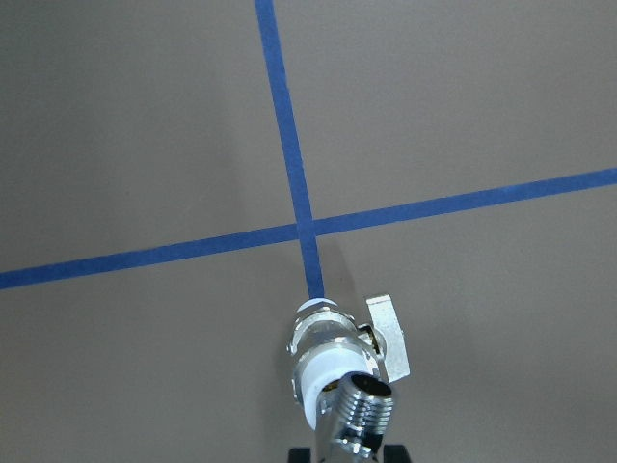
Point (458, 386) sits 295 millimetres from the camera.
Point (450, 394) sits 296 millimetres from the camera.
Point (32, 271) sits 269 millimetres from the camera.
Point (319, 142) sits 268 millimetres from the camera.
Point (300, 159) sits 269 millimetres from the camera.
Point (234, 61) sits 259 millimetres from the camera.
